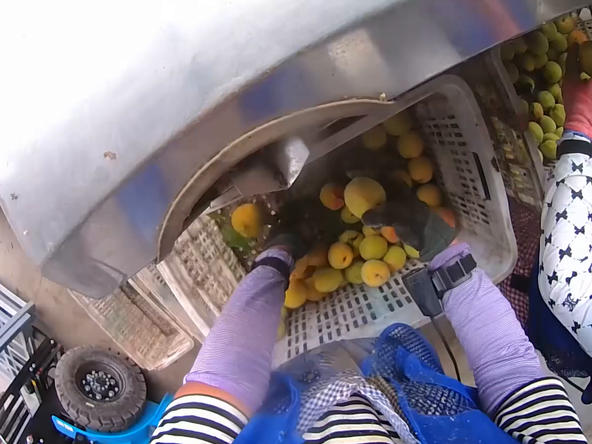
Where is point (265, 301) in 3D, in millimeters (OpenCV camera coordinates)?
(-41, 106, 394)

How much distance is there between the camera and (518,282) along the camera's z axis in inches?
17.78

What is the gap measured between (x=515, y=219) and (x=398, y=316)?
35.6 cm

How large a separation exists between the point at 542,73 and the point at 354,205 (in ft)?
2.313

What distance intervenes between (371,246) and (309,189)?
18.8cm

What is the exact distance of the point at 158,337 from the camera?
1274 millimetres

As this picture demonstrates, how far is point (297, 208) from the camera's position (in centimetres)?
66.7

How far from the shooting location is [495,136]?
18.75 inches

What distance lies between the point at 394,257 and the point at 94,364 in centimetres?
215.8

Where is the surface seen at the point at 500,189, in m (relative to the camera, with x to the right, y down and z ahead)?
(0.321, -0.049, 0.393)

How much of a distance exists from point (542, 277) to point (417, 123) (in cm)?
38.7

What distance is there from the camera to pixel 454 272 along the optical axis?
348 mm

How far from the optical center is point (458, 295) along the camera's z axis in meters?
0.345

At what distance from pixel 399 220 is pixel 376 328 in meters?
0.226

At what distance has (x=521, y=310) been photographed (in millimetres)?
449

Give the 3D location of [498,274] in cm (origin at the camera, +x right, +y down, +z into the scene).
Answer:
(34.8, 9.5, 42.9)

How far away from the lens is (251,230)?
23.74 inches

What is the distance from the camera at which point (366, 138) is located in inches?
23.54
